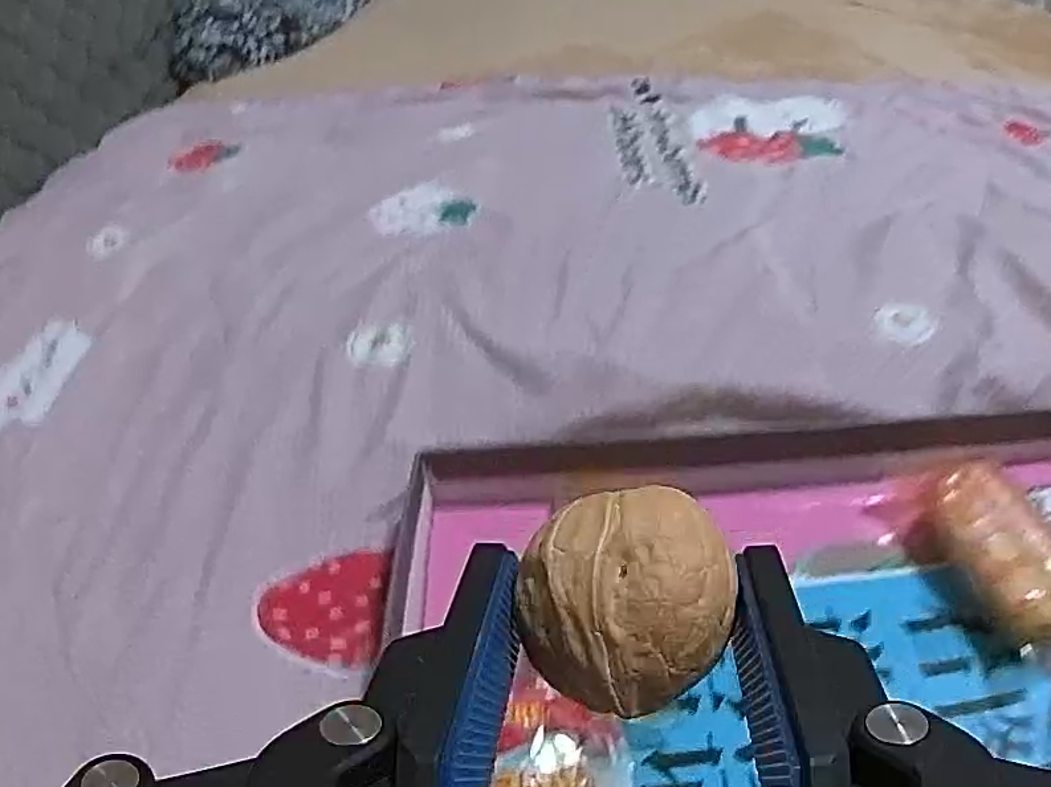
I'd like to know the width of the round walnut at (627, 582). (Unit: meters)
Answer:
0.030 metres
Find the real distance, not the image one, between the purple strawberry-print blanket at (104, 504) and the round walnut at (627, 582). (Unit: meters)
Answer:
0.309 metres
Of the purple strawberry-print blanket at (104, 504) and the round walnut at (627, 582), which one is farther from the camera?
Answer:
the purple strawberry-print blanket
